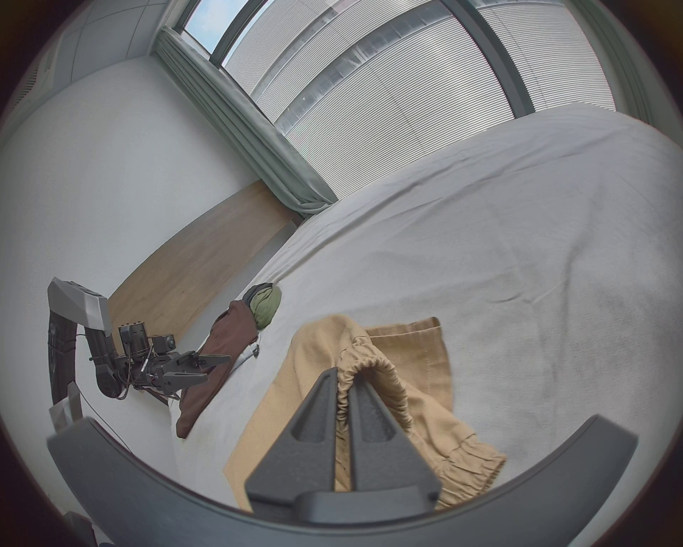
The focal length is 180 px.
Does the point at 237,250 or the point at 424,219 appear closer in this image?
the point at 424,219

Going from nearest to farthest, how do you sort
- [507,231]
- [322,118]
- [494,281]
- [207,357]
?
[494,281], [507,231], [207,357], [322,118]

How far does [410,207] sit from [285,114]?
118.2 centimetres

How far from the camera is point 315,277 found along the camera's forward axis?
47.1cm

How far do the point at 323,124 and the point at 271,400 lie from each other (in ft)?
4.373

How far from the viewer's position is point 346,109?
85.9 centimetres

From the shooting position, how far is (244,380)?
1.050 ft

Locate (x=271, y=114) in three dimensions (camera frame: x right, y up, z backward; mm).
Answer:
(-481, 1105, -978)

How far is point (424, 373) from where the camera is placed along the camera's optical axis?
0.144 metres

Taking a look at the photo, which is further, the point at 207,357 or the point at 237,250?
the point at 237,250

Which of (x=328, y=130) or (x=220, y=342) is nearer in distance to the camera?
(x=220, y=342)

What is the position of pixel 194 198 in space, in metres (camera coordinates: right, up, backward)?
(-0.889, 0.461, -0.882)

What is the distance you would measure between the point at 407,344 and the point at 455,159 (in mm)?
662

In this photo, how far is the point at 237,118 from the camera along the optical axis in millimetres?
919

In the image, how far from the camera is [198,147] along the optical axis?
3.025ft

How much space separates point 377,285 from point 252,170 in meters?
1.438

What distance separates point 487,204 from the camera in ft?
0.818

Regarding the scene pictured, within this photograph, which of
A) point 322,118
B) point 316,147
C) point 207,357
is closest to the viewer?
point 207,357

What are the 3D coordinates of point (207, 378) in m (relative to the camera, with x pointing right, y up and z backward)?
(-0.194, -0.150, -0.208)

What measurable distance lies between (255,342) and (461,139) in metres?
1.307

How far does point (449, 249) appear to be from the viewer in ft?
0.789

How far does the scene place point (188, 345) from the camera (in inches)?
27.36

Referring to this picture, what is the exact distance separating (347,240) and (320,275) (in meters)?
0.137
